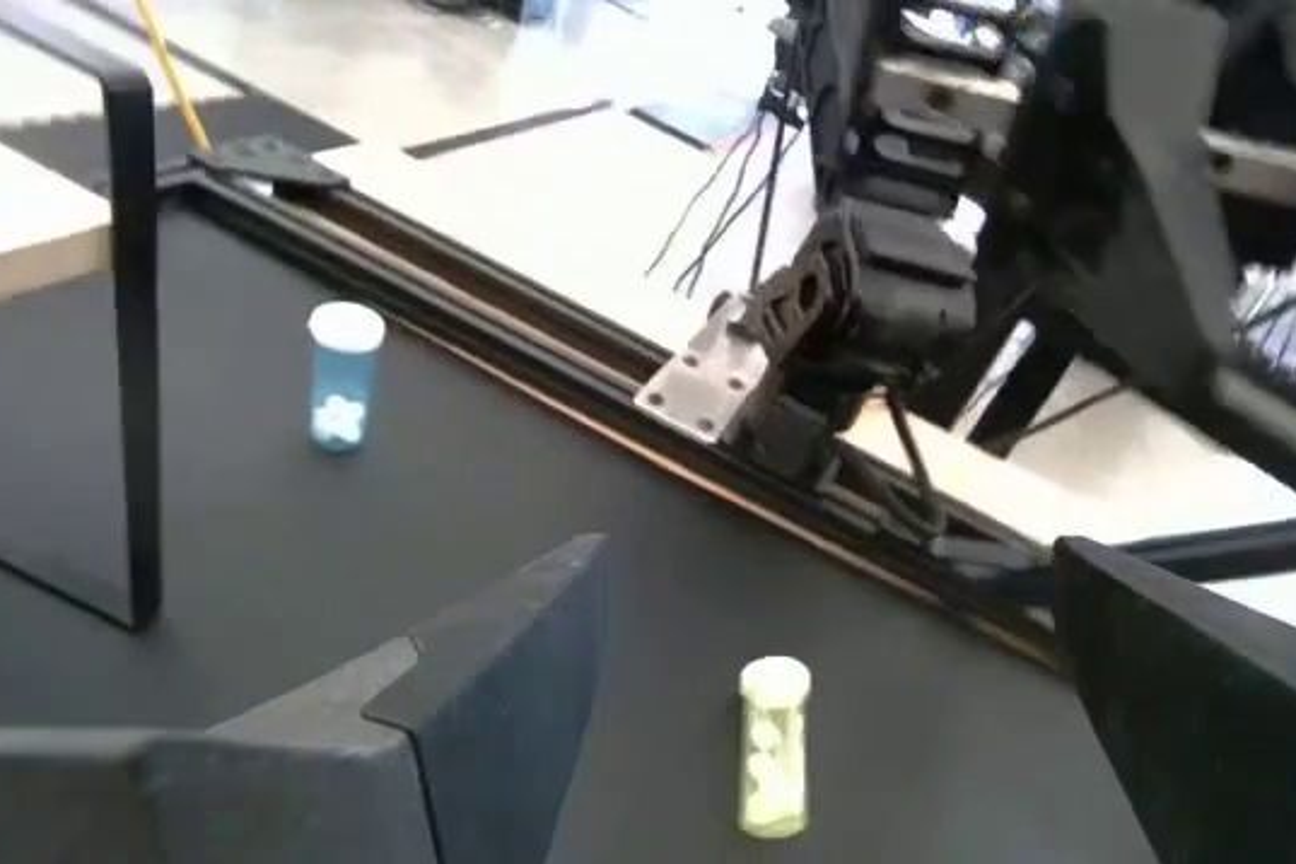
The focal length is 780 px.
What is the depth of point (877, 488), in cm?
44.2
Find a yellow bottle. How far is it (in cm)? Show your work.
Pixel: (775, 676)
Edge pixels: (742, 746), (804, 746)
Size in the image = 804 - 742 = 62 px
Real size ~ 2.4 cm
Distance from the camera = focal length * real size / size in the image = 780 * 2.4 / 62 = 30.2 cm
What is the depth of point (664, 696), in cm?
31.2
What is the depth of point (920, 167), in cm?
19.3
